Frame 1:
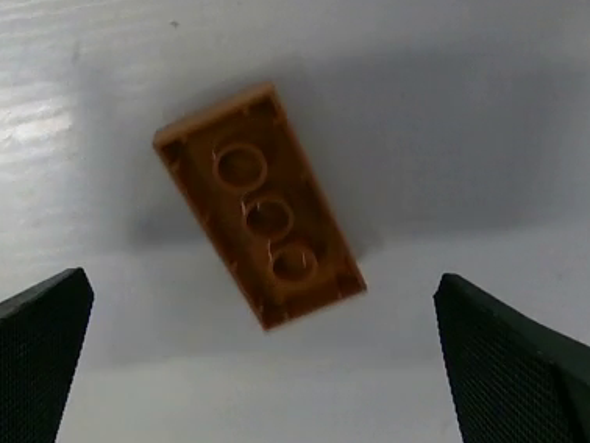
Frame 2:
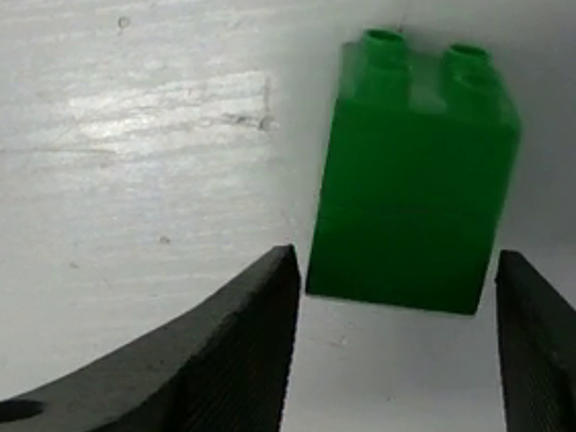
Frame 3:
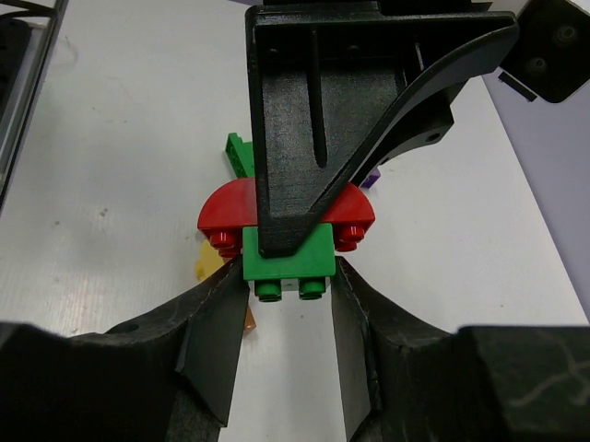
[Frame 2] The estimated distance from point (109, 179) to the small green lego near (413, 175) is 7.7 cm.
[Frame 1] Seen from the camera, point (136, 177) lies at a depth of 15.9 cm.
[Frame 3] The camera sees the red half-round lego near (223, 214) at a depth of 13.1 cm.
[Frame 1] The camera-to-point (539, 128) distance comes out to 16.3 cm.
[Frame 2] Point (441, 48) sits 15.5 cm from the camera.
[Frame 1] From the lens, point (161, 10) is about 13.9 cm away.
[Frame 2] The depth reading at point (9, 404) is 8.6 cm.
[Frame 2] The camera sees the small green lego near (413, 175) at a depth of 12.8 cm.
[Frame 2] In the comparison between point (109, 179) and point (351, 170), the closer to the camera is point (351, 170).
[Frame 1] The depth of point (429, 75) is 15.3 cm.
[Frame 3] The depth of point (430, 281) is 44.0 cm.
